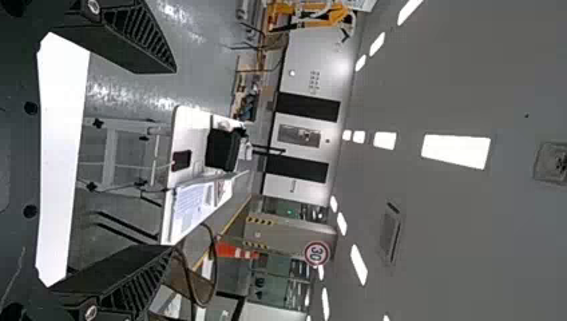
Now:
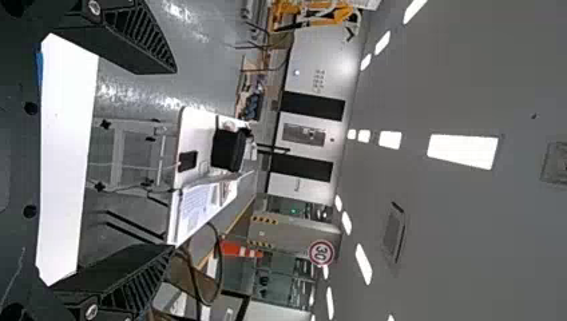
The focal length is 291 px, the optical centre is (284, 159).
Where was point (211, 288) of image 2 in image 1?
[207, 289]
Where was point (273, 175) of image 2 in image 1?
[268, 176]
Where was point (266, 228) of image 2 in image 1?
[262, 229]
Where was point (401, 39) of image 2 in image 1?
[396, 40]
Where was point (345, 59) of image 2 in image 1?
[340, 60]
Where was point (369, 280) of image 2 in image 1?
[364, 280]
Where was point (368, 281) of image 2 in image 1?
[363, 282]
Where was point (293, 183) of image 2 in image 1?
[288, 184]
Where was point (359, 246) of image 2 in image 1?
[354, 247]
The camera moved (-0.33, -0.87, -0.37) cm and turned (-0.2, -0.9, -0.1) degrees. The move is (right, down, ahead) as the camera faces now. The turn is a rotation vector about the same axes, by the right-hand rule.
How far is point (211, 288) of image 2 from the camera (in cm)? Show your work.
Same point in image 1: (207, 289)
Lens distortion: small
With the camera's turn undone = (207, 289) rotated by (0.2, 0.9, 0.1) degrees = (212, 287)
Shift in x = 212 - 211 = 1 px, too small to triangulate
Estimated depth ~ 212.4 cm
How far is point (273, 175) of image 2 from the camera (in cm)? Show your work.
Same point in image 1: (268, 176)
Lens distortion: small
With the camera's turn undone = (268, 176) rotated by (0.2, 0.9, 0.1) degrees = (273, 175)
Shift in x = 273 - 273 = 0 px, too small to triangulate
Estimated depth ~ 946.1 cm
